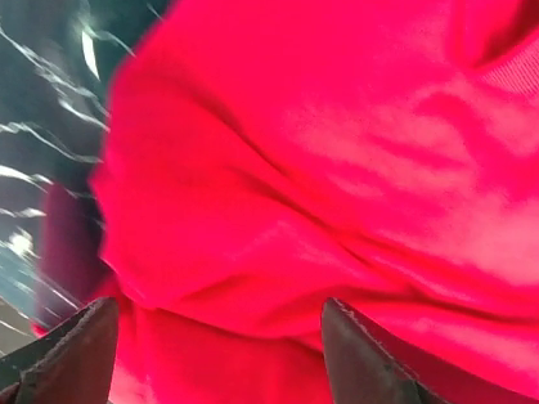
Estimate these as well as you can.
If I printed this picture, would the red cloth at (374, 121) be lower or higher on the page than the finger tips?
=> The red cloth at (374, 121) is higher in the picture.
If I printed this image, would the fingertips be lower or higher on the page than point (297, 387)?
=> The fingertips are higher in the image.
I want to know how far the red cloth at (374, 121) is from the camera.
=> Maybe 0.181 metres.
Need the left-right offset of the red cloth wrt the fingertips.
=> 0.056 metres to the right, more or less.
